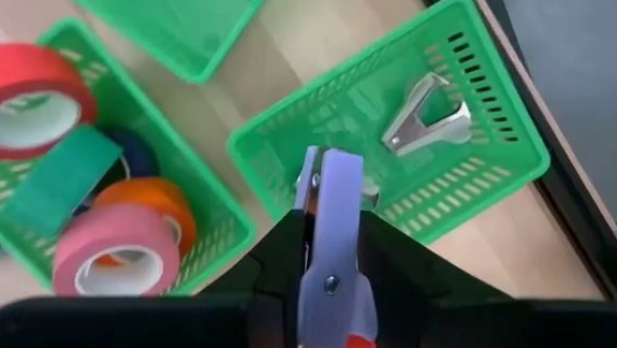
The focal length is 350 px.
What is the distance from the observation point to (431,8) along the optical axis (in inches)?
7.60

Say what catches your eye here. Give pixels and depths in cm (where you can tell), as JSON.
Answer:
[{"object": "tape rolls", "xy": [18, 99]}, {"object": "pale lilac staple remover", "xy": [335, 217], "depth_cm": 8.7}, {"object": "small green basket", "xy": [474, 191], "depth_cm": 22.5}]

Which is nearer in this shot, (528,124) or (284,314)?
(284,314)

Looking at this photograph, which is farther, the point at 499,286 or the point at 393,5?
the point at 499,286

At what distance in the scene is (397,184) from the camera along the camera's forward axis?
0.254 m

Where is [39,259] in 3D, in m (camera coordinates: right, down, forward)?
(-0.144, 0.045, 0.181)

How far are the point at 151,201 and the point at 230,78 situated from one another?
97 mm

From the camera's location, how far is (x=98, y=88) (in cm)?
21.9

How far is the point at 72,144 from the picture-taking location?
16.7 centimetres

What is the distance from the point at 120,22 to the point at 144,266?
132mm

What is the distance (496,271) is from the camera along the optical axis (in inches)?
10.67

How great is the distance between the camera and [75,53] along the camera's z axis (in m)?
0.184

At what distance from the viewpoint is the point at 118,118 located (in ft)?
0.751

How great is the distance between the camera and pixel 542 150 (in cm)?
20.3

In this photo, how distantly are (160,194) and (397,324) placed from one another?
0.165 meters

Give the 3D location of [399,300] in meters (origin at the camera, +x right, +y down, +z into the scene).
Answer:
(0.019, 0.026, 0.071)

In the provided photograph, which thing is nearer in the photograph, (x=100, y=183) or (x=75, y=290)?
(x=75, y=290)

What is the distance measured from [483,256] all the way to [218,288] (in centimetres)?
25.9
